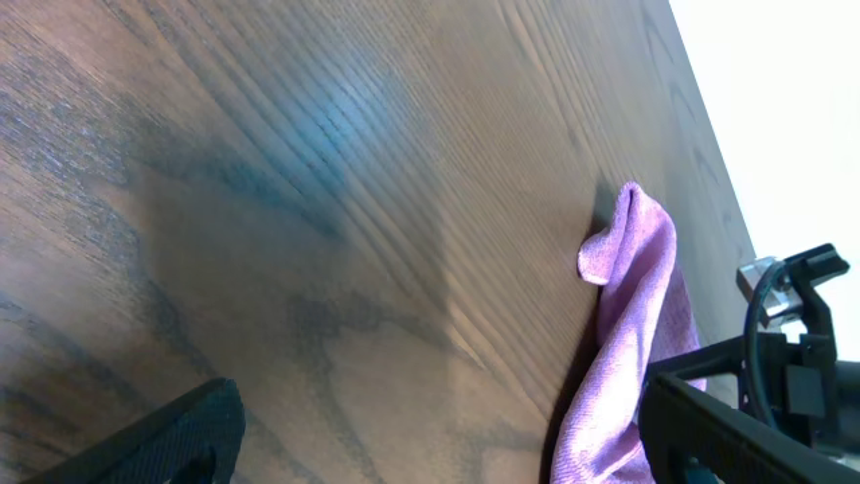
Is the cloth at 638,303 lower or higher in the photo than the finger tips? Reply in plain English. In the photo, the cloth at 638,303 appears higher than the finger tips.
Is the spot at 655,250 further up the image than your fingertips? Yes.
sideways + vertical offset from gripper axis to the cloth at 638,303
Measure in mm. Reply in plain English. Aligning the claw with the cloth at 638,303 in the gripper's own frame takes 138 mm to the right and 92 mm down.
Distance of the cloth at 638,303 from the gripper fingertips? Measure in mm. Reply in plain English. The cloth at 638,303 sits 240 mm from the gripper's fingertips.
